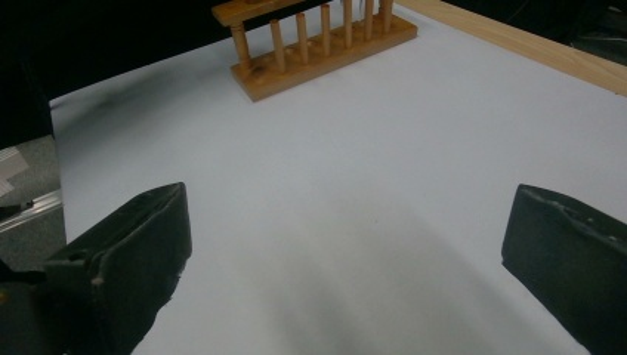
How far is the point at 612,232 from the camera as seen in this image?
0.062 metres

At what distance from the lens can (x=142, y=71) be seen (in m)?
0.441

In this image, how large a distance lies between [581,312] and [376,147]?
24.0 centimetres

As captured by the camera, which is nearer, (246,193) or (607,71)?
(246,193)

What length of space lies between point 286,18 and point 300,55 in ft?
0.538

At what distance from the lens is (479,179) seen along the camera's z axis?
0.865 ft

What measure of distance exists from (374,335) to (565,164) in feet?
0.703

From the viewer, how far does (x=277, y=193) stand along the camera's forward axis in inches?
10.80

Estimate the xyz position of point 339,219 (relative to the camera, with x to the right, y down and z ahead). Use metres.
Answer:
(0.021, 0.033, 0.251)

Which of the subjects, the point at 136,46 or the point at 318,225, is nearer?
the point at 318,225

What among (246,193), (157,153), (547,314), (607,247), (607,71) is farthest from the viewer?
(607,71)

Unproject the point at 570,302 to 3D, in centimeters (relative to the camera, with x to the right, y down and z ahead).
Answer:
(5.6, 2.7, 6.9)

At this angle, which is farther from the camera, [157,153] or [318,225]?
[157,153]

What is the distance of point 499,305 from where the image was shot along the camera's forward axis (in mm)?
198

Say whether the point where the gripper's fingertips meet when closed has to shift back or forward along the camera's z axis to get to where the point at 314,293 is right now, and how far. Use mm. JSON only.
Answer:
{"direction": "forward", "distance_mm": 102}

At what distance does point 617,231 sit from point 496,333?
156mm

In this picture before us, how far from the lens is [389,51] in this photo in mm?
413

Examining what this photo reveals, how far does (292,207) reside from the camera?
0.263 m

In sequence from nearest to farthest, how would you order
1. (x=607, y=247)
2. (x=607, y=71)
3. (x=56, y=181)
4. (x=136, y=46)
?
(x=607, y=247) < (x=607, y=71) < (x=136, y=46) < (x=56, y=181)

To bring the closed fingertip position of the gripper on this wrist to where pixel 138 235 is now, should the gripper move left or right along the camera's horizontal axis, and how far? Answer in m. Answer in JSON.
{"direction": "left", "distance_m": 0.044}

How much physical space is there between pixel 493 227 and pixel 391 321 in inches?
4.15

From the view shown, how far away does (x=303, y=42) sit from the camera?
1.196ft

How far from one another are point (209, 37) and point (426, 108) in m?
0.382

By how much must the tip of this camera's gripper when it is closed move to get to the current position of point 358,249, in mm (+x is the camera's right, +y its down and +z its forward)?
(24, 46, 120)

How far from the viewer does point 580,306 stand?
67mm

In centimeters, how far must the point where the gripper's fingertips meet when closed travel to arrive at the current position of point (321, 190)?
16.0

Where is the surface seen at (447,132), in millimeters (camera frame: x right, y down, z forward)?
(127, -42, 304)
